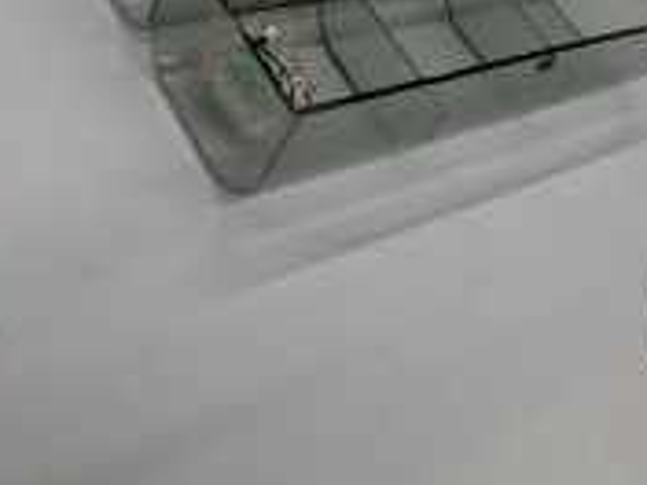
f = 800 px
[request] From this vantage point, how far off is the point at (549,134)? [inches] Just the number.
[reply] 11.0
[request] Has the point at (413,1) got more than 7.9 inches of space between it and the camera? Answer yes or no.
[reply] Yes
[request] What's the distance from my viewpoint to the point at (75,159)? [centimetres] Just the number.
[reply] 20.1
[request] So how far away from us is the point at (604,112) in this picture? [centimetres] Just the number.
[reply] 29.7
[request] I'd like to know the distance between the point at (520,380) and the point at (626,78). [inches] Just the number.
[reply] 5.2
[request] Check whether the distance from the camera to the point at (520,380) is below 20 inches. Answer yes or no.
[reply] Yes
